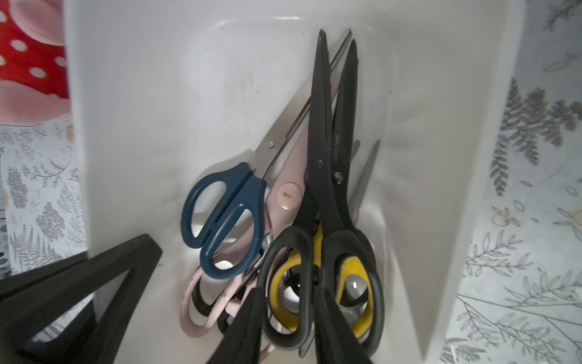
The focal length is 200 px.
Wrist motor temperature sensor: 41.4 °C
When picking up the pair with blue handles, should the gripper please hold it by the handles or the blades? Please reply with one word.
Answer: Handles
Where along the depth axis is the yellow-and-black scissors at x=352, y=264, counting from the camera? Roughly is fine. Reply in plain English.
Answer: The picture puts the yellow-and-black scissors at x=352, y=264 at a depth of 11 cm.
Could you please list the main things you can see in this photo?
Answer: Scissors, white bin, patterned surface, red polka-dot item
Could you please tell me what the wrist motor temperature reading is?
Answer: The wrist motor temperature is 41.4 °C.
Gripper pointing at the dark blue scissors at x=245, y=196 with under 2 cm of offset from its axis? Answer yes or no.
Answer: No.
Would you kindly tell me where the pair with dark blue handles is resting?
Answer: In the white bin
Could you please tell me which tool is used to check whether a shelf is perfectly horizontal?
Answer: A spirit level
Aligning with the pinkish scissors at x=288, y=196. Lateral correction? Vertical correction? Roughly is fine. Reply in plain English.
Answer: Aligning the claw with the pinkish scissors at x=288, y=196 in the tool frame takes 0 cm to the left and 2 cm up.
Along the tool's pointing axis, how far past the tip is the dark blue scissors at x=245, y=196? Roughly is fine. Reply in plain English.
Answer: Along the gripper's pointing direction, the dark blue scissors at x=245, y=196 lie ahead of the fingertips by 5 cm.
